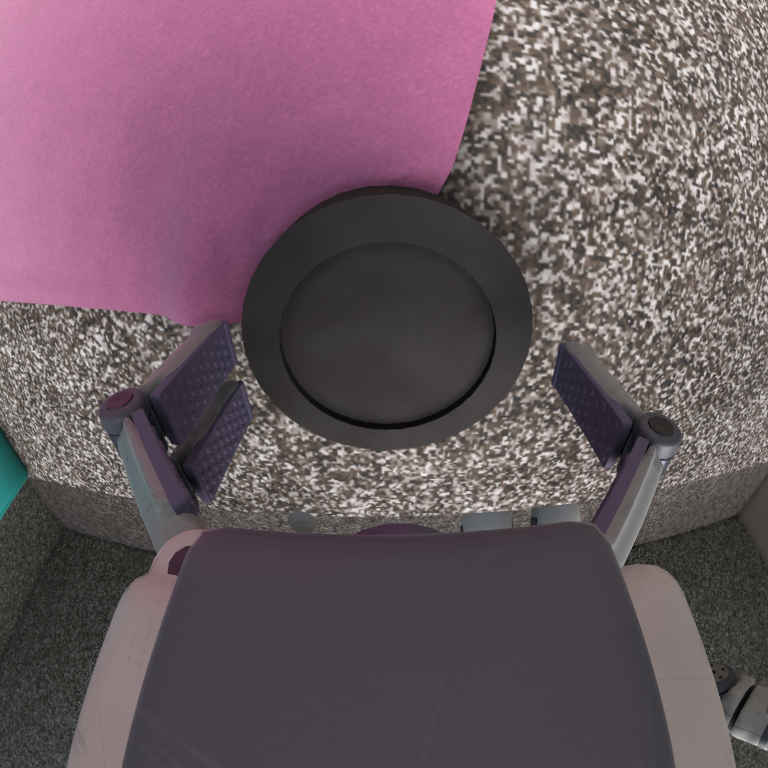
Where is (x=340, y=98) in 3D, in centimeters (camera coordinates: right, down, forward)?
(-1.6, -10.6, 10.7)

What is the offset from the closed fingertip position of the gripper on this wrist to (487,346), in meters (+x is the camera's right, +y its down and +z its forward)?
(0.035, -0.008, 0.004)

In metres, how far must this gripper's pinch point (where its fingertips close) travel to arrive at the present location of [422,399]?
0.025

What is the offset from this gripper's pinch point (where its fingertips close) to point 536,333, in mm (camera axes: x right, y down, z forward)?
(67, -17, 31)

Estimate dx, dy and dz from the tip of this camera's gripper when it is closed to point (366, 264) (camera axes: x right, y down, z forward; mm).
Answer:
(-11, -33, -16)

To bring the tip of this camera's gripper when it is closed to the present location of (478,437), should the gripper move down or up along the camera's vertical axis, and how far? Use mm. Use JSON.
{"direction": "down", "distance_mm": 37}

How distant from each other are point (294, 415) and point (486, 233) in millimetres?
104

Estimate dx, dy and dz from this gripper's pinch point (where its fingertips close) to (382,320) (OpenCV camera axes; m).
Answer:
(-0.006, -0.016, -0.003)

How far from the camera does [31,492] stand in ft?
5.435

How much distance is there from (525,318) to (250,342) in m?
0.102

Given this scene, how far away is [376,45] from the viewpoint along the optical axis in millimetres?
94

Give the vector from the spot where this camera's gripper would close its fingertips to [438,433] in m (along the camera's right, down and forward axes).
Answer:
(0.019, 0.028, 0.027)

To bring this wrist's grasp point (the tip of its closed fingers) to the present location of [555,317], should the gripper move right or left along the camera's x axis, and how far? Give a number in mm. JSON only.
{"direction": "right", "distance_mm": 76}

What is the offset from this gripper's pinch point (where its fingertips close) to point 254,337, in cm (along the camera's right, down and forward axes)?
(-5.3, -1.1, -0.3)

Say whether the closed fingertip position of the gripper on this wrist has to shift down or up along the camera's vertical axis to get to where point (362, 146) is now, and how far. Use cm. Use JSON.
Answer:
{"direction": "up", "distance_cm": 8.2}

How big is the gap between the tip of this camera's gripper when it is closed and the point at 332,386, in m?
0.030

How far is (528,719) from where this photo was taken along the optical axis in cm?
1.2

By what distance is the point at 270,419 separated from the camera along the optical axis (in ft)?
0.640

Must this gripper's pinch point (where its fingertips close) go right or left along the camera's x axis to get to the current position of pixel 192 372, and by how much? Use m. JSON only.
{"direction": "left", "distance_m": 0.063}

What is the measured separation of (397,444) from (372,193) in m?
0.106
